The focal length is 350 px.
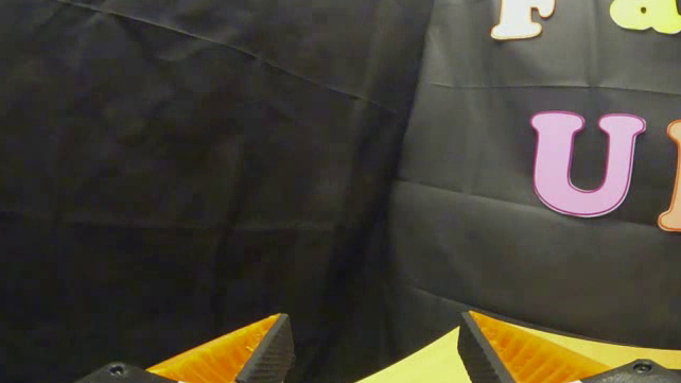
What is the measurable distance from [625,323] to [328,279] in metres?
0.785

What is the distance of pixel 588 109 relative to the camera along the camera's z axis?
0.672m

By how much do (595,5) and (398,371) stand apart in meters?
1.180

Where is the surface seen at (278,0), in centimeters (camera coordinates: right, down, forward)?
(-15.3, -47.5, 62.8)

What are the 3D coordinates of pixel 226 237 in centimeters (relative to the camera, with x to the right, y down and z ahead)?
(-22.8, 10.7, 64.2)

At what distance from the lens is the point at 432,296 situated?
0.945 metres

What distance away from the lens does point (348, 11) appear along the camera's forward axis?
79.3 cm

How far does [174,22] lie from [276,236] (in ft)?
1.772

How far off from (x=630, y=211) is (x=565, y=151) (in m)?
0.254

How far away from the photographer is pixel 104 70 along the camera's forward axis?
415mm

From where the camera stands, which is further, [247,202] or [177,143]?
[247,202]

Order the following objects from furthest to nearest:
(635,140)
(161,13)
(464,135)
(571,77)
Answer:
1. (464,135)
2. (571,77)
3. (635,140)
4. (161,13)

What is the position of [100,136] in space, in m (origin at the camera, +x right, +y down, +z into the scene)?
(-0.393, -0.085, 0.437)

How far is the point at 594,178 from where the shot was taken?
65.1 cm

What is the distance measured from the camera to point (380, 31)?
2.974 feet

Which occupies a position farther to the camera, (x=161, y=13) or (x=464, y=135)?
(x=464, y=135)

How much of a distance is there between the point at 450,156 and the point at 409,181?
164 millimetres

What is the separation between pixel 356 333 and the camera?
3.330ft

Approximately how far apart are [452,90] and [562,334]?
2.973ft

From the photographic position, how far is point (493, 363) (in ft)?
0.300

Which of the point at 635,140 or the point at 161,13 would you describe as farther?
the point at 635,140

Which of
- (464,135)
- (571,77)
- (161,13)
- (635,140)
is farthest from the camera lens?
(464,135)

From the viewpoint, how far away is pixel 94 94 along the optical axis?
1.357 ft
